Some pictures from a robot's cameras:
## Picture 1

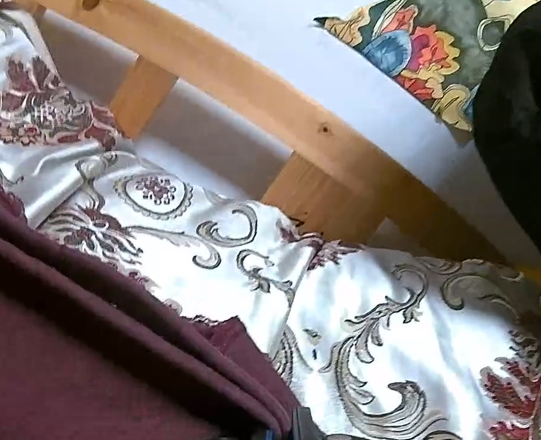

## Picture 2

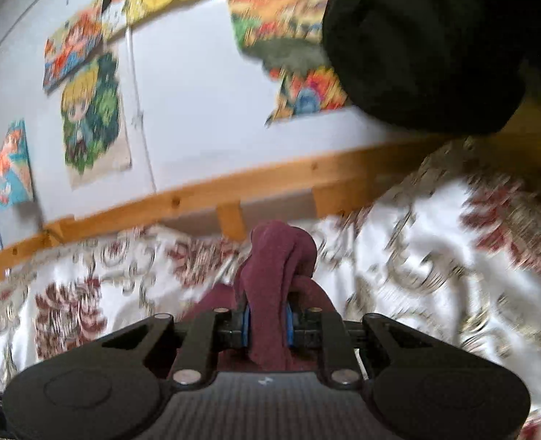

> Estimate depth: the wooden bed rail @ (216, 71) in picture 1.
42.9 centimetres
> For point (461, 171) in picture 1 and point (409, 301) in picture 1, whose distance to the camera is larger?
point (461, 171) in picture 1
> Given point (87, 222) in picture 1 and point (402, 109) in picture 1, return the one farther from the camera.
point (402, 109) in picture 1
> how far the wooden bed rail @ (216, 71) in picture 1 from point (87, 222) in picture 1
22.8 centimetres
